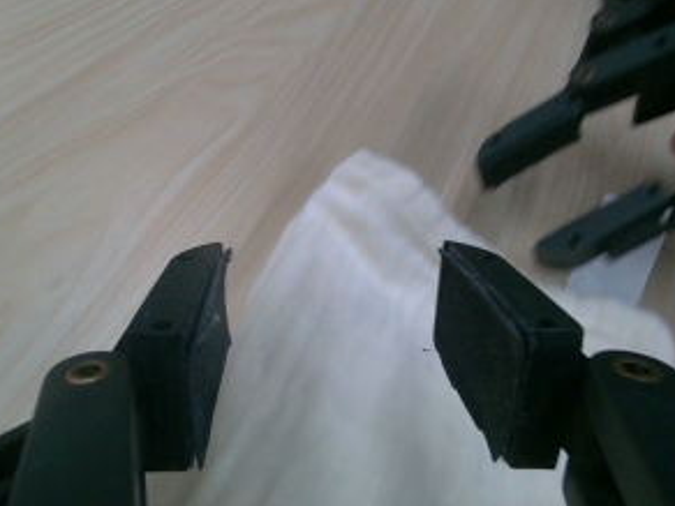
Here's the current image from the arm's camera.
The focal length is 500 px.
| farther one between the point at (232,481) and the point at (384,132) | point at (384,132) |
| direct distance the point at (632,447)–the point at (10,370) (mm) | 138 |
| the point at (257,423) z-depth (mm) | 143 |
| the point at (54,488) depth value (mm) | 48 |
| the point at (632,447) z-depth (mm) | 58 |
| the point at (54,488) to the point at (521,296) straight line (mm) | 68 |
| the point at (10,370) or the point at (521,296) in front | point at (521,296) |
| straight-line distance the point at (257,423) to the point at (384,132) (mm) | 143 |
